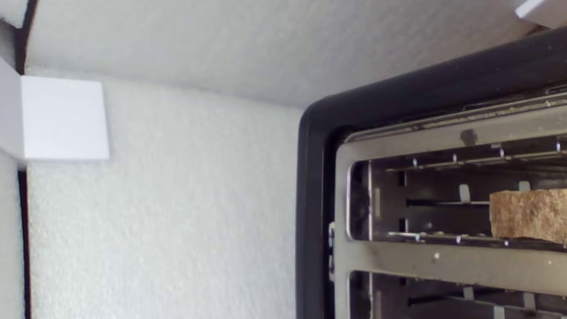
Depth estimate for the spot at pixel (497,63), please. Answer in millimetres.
Approximately 255 mm
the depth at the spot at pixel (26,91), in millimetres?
Approximately 392 mm
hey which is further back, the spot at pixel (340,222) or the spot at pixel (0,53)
The spot at pixel (0,53)
